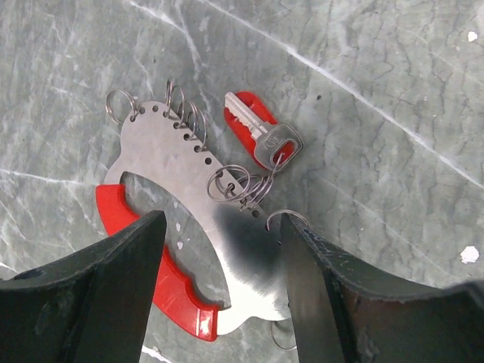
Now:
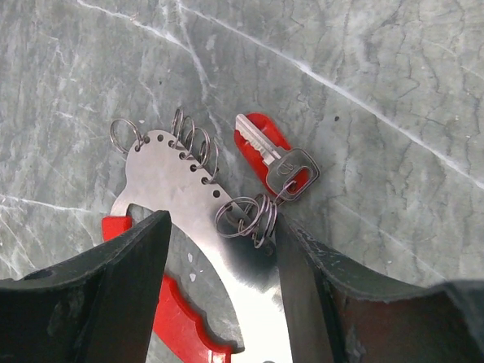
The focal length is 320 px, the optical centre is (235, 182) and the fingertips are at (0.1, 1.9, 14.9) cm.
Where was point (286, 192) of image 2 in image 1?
[272, 163]
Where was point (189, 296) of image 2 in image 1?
[179, 260]
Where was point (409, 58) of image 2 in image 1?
[385, 43]
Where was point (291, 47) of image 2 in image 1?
[279, 30]
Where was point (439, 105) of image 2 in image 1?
[410, 87]
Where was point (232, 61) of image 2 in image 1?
[223, 42]
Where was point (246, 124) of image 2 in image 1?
[236, 101]
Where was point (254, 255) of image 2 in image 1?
[243, 221]
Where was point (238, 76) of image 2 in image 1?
[229, 56]
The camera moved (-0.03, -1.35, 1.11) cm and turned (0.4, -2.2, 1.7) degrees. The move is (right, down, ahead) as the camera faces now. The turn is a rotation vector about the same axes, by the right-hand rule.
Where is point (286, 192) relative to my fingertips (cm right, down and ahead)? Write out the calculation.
In image 1: (272, 163)
Lens distortion: small
With the camera's turn undone = (272, 163) rotated by (-0.4, 2.2, -1.7) degrees = (284, 164)
Parallax in y = 164 - 192 = -28 px
Pixels from centre = 164 - 182 = -18 px
Depth = (focal length * move down - pixels from centre * move ahead) / parallax = (320 * (-1.35) - (-18) * 1.11) / (-28) = (-432 - (-19.98)) / (-28) = -412.02 / (-28) = 14.7 cm
Right of the camera = (x - centre x) * depth / focal length = (286 - 235) * 14.7 / 320 = 2.3 cm
Down from the camera = (y - centre y) * depth / focal length = (192 - 182) * 14.7 / 320 = 0.5 cm
Offset = (right, down, depth) - fingertips = (2.3, 0.5, 14.7) - (0.1, 1.9, 14.9) = (2.2, -1.4, -0.2) cm
Would closing now pinch that exact spot? maybe
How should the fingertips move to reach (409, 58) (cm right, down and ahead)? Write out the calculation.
In image 1: (385, 43)
Lens distortion: small
With the camera's turn undone = (385, 43) rotated by (-0.4, 2.2, -1.7) degrees = (396, 38)
Parallax in y = 38 - 58 = -20 px
Pixels from centre = 38 - 182 = -144 px
Depth = (focal length * move down - pixels from centre * move ahead) / parallax = (320 * (-1.35) - (-144) * 1.11) / (-20) = (-432 - (-159.84)) / (-20) = -272.16 / (-20) = 13.6 cm
Right of the camera: about 7.5 cm
Down from the camera: about -5.4 cm
Offset = (right, down, depth) - fingertips = (7.5, -5.4, 13.6) - (0.1, 1.9, 14.9) = (7.4, -7.3, -1.3) cm
Would closing now pinch that exact spot? no
